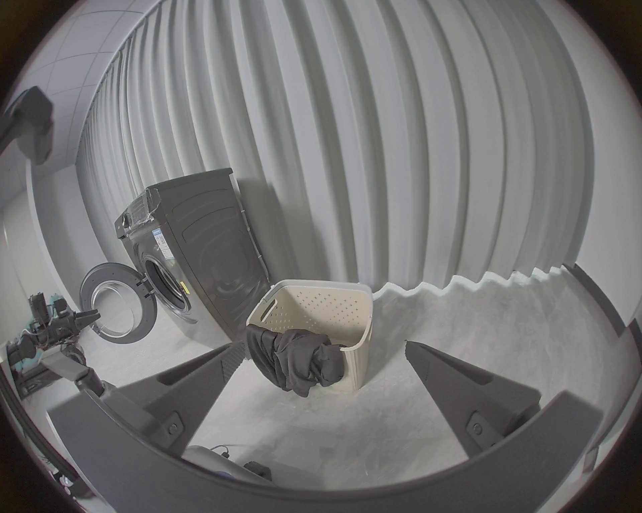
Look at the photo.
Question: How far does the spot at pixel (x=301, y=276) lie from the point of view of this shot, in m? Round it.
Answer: I'd say 1.04 metres.

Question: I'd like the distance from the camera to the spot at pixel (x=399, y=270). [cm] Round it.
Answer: It's roughly 92 centimetres from the lens.

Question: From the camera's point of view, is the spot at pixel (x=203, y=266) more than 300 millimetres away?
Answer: yes

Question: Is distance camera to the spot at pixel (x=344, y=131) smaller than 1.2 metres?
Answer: yes

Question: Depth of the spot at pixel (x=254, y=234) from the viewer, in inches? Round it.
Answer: It's about 37 inches away.

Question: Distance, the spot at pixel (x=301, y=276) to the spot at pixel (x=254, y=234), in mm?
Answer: Straight line: 367 millimetres.

